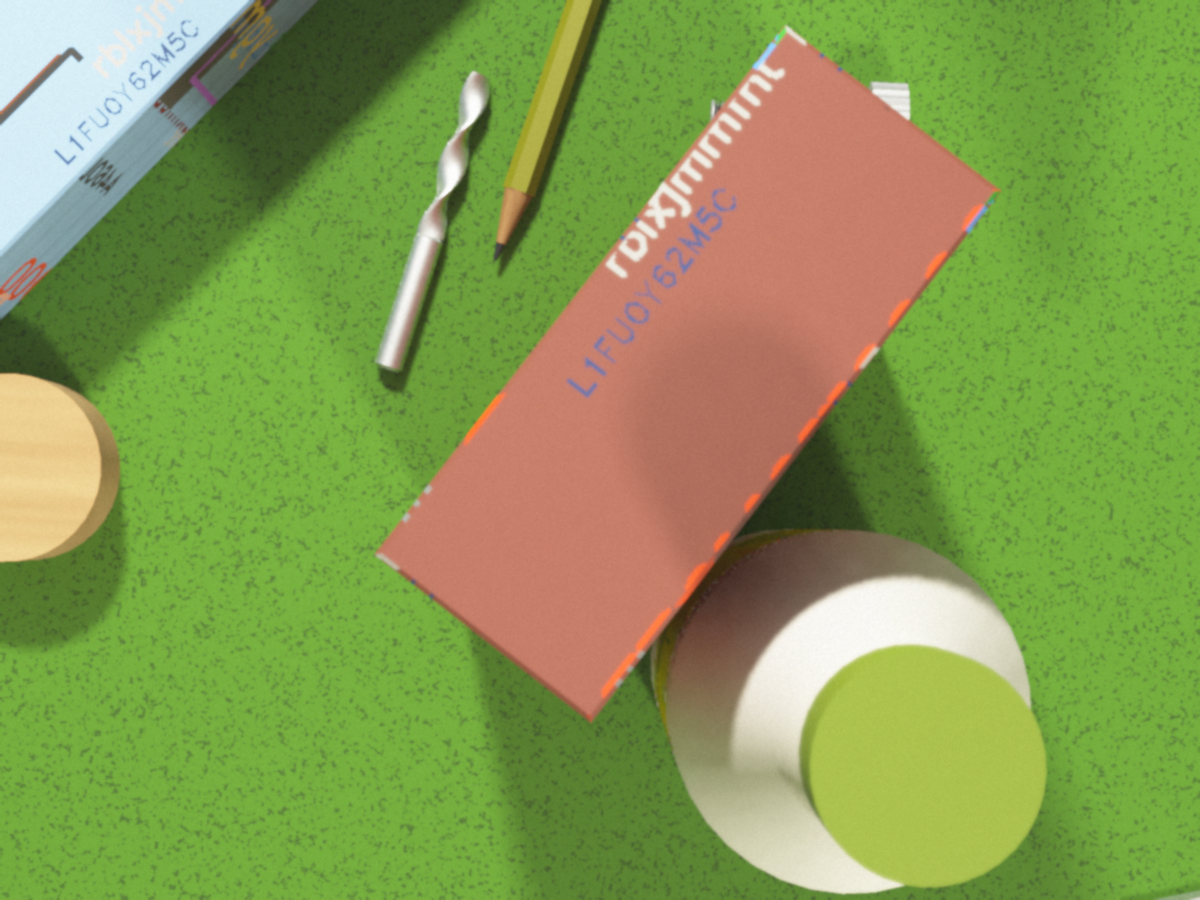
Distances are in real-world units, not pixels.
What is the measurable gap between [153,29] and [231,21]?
0.053ft

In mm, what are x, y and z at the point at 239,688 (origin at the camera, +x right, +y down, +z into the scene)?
(-81, 53, 532)

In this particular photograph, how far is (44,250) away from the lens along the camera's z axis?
518 millimetres

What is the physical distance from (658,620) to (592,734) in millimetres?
185

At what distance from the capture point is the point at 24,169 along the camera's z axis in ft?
1.62

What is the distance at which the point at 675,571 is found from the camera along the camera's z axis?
1.153ft

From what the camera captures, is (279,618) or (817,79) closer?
(817,79)

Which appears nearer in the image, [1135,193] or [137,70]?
[137,70]

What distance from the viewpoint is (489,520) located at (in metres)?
0.35

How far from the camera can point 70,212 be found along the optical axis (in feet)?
1.68

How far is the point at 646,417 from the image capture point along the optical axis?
1.156 ft

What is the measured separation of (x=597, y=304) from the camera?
1.157ft

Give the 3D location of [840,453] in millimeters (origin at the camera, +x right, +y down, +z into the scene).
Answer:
(54, 1, 534)

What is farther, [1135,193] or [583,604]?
[1135,193]

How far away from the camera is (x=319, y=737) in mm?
532

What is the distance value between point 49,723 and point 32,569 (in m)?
0.04

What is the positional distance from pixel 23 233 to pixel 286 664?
0.367ft
